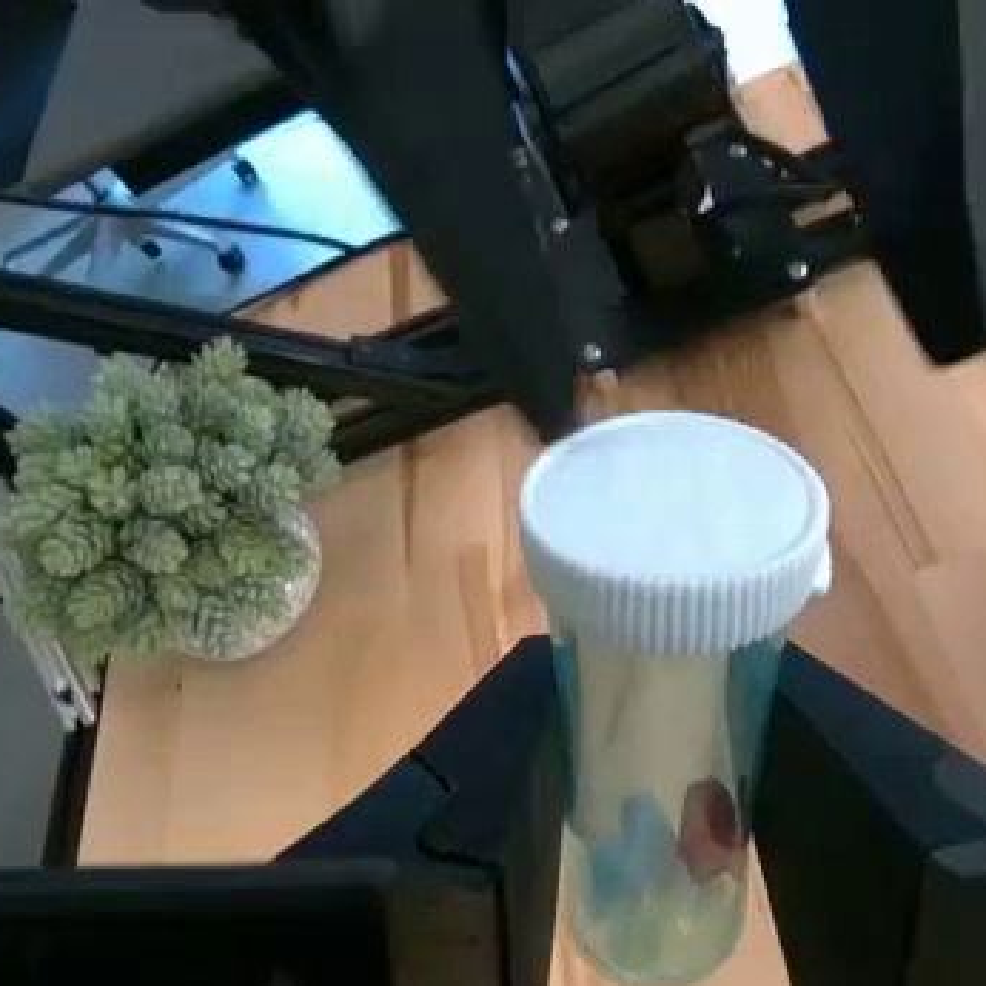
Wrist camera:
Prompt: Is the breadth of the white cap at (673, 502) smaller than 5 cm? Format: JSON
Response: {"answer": true}

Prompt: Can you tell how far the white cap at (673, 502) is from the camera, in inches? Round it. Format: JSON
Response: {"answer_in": 3}

